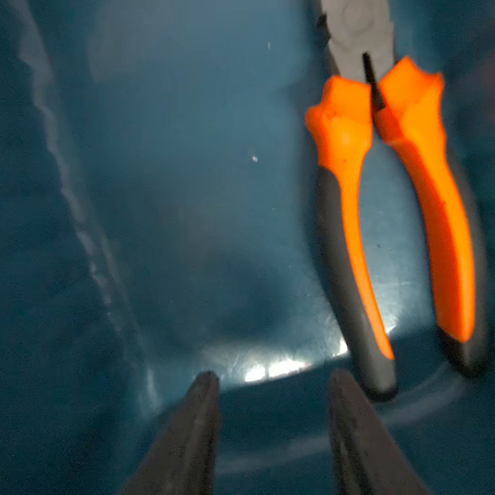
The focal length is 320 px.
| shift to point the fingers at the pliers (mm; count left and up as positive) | [-36, 75] |
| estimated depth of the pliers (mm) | 104 |
